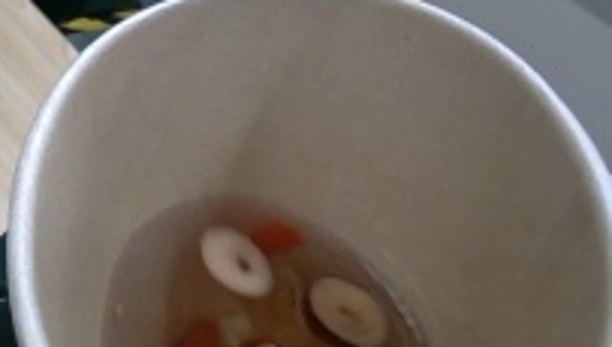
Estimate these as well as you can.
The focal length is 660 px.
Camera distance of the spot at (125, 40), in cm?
approx. 8.5 cm

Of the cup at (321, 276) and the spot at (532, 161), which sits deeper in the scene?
the cup at (321, 276)

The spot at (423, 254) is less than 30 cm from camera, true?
yes

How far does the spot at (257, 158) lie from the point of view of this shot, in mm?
approx. 121 mm

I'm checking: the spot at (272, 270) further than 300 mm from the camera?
no

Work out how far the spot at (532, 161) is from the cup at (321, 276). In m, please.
approx. 0.047 m

